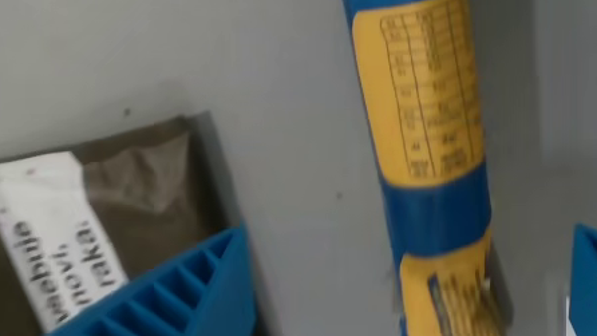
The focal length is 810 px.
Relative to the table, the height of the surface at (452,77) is 0.032 m.
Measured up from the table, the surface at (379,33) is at 0.031 m.
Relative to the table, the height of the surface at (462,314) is 0.032 m.
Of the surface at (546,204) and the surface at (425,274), the surface at (425,274) is higher.
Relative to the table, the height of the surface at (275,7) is 0.000 m.
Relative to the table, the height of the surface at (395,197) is 0.028 m.
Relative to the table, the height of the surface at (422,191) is 0.032 m.
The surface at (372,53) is 0.030 m above the table.
